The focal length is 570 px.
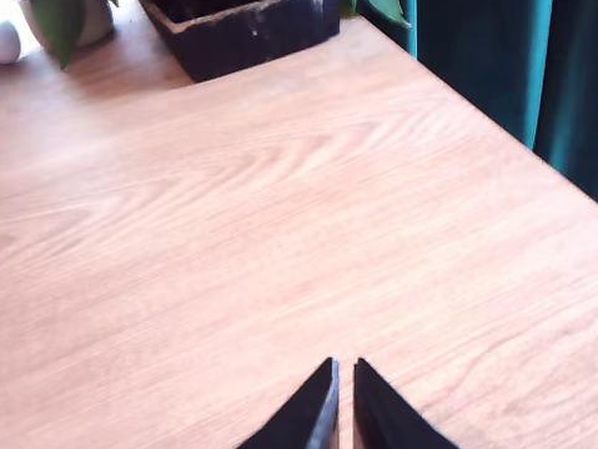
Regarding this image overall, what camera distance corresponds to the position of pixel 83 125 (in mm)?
384

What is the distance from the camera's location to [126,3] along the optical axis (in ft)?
1.732

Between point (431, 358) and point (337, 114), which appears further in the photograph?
point (337, 114)

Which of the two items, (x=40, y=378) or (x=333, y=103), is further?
(x=333, y=103)

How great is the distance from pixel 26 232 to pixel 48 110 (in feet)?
0.418

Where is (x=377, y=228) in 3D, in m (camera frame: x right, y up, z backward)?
(0.038, -0.002, -0.271)

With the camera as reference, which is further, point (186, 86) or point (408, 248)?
point (186, 86)

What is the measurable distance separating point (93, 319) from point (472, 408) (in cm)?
16.6

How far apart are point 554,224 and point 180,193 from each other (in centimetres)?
19.2

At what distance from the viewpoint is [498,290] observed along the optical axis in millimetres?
232

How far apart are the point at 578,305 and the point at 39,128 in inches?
13.44

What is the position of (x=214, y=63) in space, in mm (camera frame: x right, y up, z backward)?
(-57, 109, -397)

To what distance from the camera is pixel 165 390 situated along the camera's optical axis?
0.223 meters

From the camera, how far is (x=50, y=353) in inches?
9.72

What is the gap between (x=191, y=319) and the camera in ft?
0.813

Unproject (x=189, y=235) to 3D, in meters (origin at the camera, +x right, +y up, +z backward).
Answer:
(-0.055, -0.006, -0.289)

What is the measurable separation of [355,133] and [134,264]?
0.143m

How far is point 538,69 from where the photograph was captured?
0.614m

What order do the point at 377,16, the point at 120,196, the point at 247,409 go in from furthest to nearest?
the point at 377,16, the point at 120,196, the point at 247,409

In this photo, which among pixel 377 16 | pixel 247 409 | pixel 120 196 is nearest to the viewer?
pixel 247 409

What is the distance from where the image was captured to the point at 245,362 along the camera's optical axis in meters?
0.227

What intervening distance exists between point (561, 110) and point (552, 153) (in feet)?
0.208

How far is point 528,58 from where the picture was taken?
0.605m
